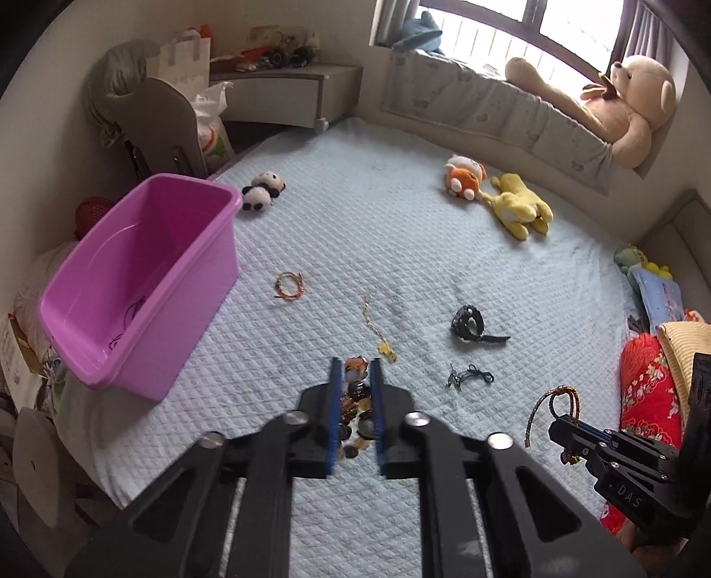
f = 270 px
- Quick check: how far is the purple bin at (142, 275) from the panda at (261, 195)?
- Around 336 millimeters.
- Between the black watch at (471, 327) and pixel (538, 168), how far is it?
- Around 990 millimeters.
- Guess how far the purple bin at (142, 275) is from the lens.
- Around 443 millimeters.
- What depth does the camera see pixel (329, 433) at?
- Around 76 millimeters.
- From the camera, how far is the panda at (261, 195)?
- Around 595 millimeters.
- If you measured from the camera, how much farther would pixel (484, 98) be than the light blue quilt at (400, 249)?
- Around 209 millimeters.
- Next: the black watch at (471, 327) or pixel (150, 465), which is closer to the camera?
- Pixel (150, 465).
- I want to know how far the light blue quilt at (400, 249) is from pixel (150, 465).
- Around 658 millimeters.
